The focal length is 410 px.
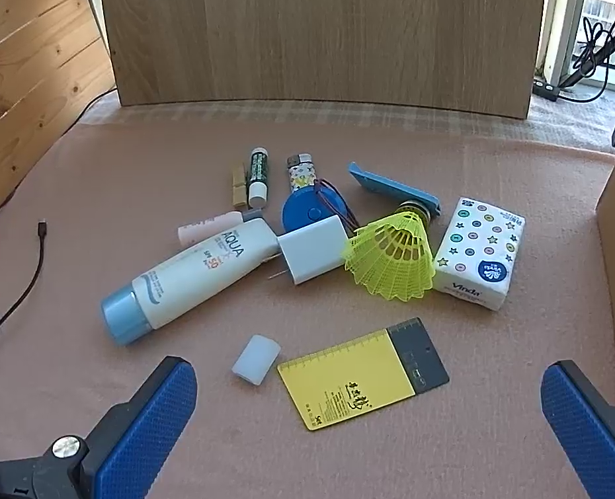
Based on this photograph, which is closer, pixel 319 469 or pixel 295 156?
pixel 319 469

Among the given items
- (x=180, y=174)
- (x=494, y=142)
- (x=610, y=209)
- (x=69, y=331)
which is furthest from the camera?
(x=180, y=174)

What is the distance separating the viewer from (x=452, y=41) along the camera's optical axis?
1.207ft

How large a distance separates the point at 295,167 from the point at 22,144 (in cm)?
41.2

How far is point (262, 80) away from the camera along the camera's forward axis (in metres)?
0.462

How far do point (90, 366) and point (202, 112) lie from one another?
336 millimetres

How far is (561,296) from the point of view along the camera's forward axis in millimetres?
252

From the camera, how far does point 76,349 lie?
28.6 centimetres

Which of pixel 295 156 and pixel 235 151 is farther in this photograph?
pixel 235 151

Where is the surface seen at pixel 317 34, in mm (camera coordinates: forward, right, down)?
(408, 5, -237)

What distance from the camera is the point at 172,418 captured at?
0.099m

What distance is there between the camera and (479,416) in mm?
214

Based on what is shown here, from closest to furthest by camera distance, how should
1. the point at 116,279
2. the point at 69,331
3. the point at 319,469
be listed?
the point at 319,469 → the point at 69,331 → the point at 116,279

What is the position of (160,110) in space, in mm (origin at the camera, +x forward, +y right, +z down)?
(509, -205, -185)

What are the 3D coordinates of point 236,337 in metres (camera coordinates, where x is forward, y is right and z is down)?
(0.275, -0.050, 0.060)

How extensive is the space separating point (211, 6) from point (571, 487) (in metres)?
0.564

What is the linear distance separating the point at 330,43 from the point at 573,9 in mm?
307

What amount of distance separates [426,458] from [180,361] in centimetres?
16.5

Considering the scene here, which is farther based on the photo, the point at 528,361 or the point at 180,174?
the point at 180,174

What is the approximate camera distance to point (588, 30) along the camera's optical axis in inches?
14.11

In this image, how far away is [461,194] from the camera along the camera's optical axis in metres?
0.329

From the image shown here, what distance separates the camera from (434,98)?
41.6 centimetres
